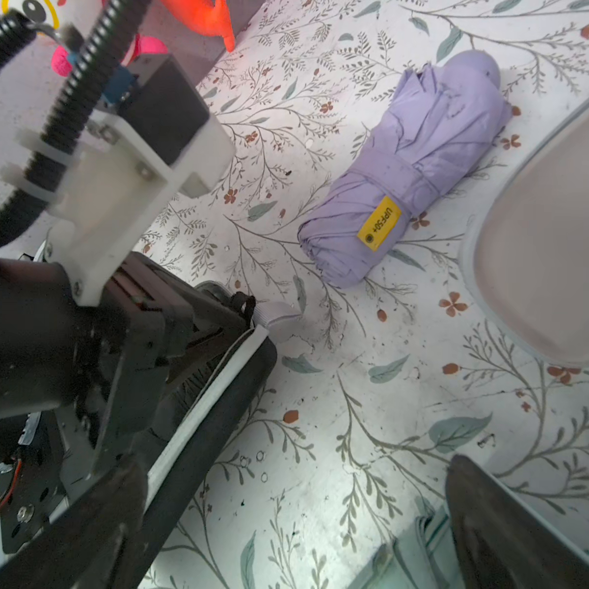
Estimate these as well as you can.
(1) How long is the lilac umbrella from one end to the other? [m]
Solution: 0.168m
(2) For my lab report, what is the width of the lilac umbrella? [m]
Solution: 0.060m
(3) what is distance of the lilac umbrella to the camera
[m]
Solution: 0.200m
